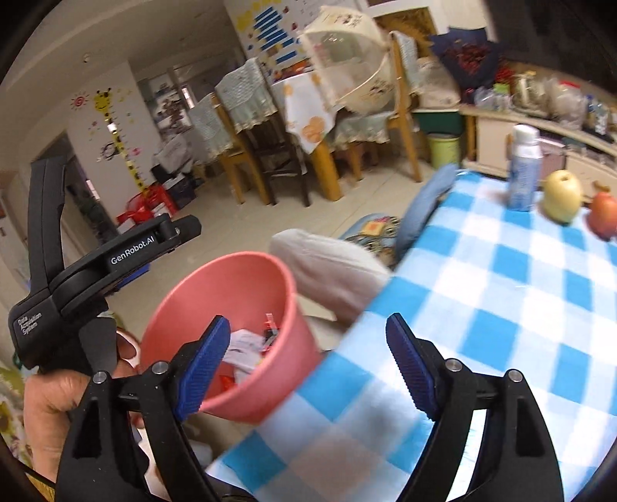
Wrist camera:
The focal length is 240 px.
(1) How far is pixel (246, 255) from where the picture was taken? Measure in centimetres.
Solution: 30.0 centimetres.
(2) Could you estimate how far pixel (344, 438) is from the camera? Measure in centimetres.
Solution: 15.0 centimetres.
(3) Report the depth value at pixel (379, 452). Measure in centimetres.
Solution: 13.2 centimetres.
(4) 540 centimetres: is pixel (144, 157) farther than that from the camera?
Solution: No.
